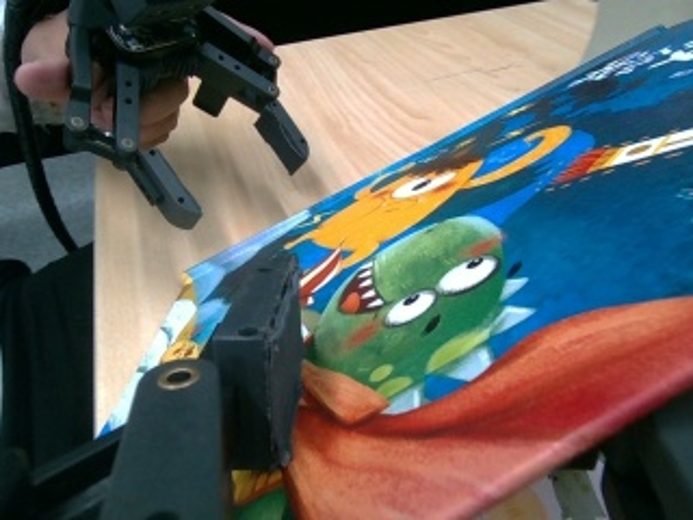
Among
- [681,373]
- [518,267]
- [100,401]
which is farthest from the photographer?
[100,401]

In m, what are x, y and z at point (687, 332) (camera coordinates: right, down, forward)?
(0.045, 0.010, 0.061)

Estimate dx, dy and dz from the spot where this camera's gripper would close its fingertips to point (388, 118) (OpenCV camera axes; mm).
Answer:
(24, -123, 273)

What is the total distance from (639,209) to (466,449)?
2.35 inches

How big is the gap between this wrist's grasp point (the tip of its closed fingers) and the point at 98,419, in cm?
15.9

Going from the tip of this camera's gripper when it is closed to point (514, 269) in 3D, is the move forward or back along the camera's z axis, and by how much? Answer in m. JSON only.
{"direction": "back", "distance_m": 0.018}

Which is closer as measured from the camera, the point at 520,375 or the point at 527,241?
the point at 520,375

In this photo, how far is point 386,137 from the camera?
1.187 feet

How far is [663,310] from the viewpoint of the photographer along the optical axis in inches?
2.59

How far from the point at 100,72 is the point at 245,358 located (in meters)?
0.22

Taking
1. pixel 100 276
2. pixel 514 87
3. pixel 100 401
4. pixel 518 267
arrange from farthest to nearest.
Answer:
1. pixel 514 87
2. pixel 100 276
3. pixel 100 401
4. pixel 518 267

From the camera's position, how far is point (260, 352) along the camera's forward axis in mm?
74

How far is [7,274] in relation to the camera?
370 mm

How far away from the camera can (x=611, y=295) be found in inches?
2.89

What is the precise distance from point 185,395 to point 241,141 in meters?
0.33

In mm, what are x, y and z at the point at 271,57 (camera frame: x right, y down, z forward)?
(-45, -123, 286)

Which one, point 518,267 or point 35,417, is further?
point 35,417

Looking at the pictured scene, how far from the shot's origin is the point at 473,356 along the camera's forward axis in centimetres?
7.9

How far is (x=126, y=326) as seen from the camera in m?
0.24

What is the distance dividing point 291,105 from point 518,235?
0.34 metres

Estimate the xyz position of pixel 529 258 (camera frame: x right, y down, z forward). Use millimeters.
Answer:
(37, 0, 94)

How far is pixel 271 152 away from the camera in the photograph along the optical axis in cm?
35.3

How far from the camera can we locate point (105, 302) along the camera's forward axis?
25.0 cm

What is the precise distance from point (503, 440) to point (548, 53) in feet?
1.68

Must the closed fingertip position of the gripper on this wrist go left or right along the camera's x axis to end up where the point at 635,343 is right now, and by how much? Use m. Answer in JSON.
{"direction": "right", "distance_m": 0.029}

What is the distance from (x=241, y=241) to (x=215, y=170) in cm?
10.5

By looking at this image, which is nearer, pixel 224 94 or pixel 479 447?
pixel 479 447
